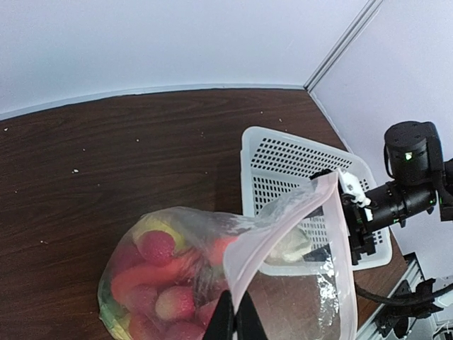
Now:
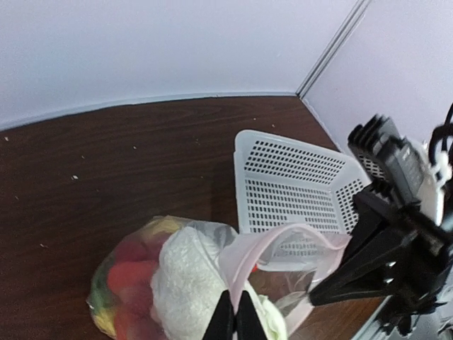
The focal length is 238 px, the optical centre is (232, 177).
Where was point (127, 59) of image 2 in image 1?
[132, 47]
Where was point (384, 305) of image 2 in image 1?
[382, 308]
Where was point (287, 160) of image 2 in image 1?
[294, 158]
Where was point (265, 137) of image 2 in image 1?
[273, 134]
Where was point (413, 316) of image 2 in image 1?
[410, 319]
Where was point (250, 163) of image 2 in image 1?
[257, 160]
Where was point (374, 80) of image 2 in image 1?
[384, 78]
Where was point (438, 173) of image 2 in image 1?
moved
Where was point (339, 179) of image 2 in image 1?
hidden
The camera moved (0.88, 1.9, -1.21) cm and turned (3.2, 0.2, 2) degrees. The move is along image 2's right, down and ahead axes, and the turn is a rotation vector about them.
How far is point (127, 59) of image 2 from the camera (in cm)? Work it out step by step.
In image 1: (132, 47)
Lens distortion: too large to triangulate
Depth by eye ≈ 44.9 cm
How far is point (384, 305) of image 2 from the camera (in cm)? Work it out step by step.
In image 1: (382, 308)
Lens distortion: too large to triangulate
Depth by eye ≈ 46.1 cm
